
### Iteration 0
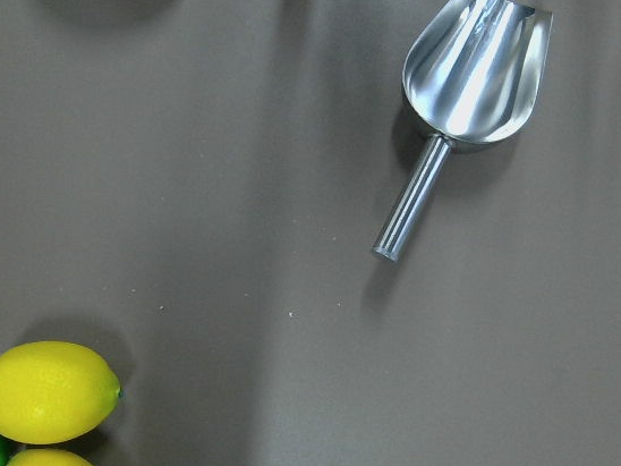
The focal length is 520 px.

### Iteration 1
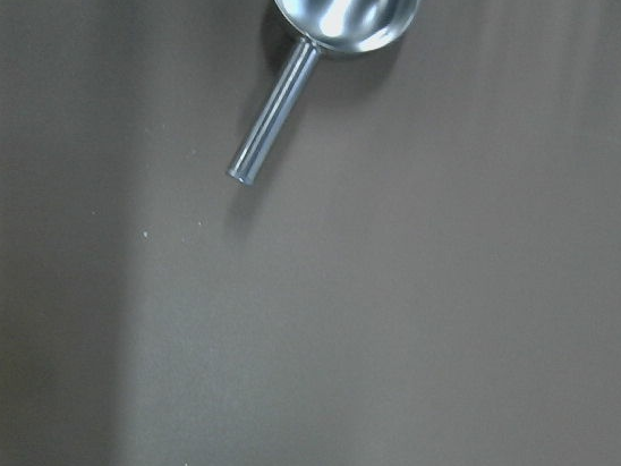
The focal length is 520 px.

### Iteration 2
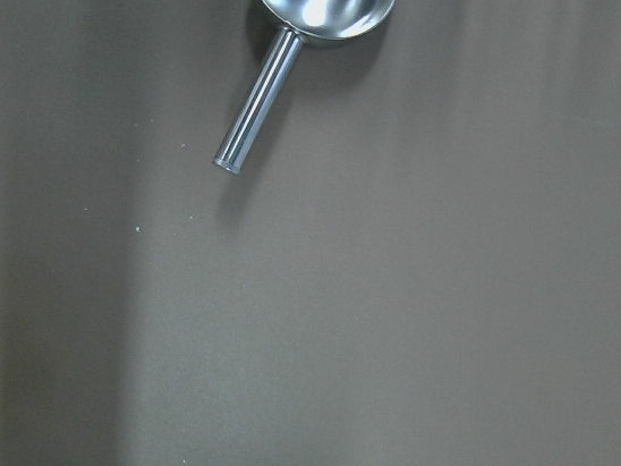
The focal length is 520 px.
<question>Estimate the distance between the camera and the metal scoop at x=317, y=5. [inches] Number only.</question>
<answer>13.5</answer>
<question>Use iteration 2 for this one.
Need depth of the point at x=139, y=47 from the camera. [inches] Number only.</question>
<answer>14.0</answer>
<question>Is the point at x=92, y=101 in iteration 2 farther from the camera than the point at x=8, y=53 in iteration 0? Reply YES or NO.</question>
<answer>NO.</answer>
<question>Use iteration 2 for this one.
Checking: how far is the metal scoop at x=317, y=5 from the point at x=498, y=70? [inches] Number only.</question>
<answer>5.6</answer>
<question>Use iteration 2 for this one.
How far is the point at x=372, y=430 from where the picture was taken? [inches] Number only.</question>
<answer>15.9</answer>
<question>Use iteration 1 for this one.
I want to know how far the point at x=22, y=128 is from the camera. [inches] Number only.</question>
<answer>13.6</answer>
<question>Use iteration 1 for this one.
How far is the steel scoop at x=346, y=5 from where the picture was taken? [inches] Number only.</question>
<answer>13.3</answer>
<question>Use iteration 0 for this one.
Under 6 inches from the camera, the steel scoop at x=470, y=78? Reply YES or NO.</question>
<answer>NO.</answer>
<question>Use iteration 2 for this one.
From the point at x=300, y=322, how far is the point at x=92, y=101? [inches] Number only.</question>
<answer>8.3</answer>
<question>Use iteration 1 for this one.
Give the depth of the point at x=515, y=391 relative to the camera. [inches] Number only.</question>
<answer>16.4</answer>
